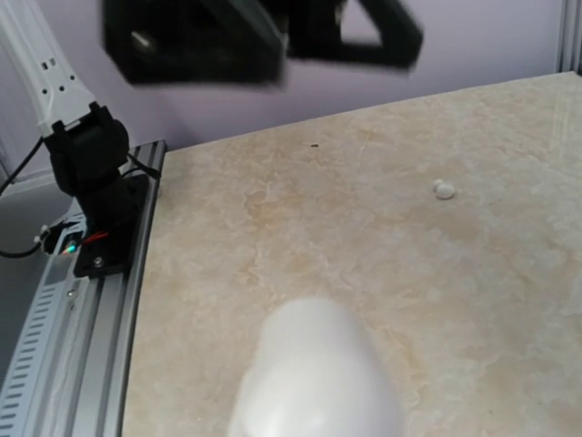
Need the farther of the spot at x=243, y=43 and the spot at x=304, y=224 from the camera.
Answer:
the spot at x=304, y=224
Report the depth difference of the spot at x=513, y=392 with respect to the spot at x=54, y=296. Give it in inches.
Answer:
-6.9 inches
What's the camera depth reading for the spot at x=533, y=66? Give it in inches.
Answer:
29.9 inches
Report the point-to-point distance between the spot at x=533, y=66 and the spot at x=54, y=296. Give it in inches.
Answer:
33.1 inches
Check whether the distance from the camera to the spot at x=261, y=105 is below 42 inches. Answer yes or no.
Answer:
yes
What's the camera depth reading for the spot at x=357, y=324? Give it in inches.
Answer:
15.1 inches
